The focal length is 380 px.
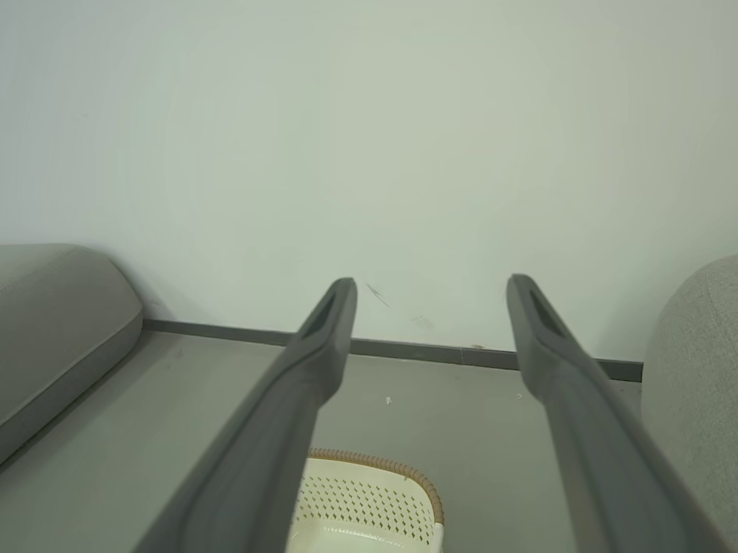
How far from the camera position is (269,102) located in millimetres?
584

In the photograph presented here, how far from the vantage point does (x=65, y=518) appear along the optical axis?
68.1 centimetres

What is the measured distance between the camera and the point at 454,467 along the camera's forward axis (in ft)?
1.892

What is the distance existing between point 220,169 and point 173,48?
196 millimetres

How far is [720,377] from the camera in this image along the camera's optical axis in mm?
256

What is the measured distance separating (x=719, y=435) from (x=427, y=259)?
1.449 feet

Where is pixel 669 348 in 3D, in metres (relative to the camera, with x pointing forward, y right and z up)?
(0.341, 0.300, -0.072)

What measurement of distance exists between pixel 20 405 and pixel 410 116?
2.866 feet

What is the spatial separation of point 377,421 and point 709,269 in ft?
1.826

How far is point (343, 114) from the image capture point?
545mm

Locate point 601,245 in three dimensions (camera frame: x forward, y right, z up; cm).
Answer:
(48.4, 32.0, 4.3)

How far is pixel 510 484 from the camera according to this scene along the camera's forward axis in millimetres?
527

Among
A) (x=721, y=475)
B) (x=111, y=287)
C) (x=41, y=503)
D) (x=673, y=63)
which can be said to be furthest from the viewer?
(x=111, y=287)

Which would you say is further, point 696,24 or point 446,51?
point 446,51

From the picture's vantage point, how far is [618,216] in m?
0.453

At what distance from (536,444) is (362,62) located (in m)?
0.607

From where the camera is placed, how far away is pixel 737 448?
217 millimetres

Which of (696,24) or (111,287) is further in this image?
(111,287)

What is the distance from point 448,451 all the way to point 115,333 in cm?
81.8

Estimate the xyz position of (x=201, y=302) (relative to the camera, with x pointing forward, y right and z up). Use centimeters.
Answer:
(100.5, -41.3, -6.6)

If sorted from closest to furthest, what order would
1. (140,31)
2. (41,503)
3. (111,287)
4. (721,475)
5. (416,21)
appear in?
(721,475) → (416,21) → (140,31) → (41,503) → (111,287)

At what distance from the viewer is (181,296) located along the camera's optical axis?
1.027m

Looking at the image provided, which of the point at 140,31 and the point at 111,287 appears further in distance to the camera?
the point at 111,287
